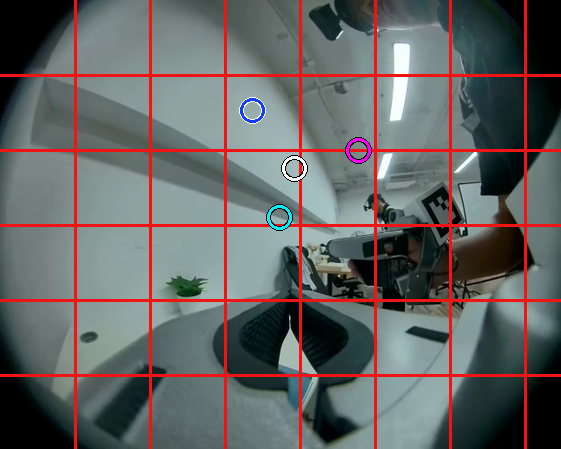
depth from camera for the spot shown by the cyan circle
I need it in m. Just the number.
1.30
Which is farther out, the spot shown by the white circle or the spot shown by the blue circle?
spot shown by the white circle
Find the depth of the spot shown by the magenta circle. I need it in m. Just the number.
2.73
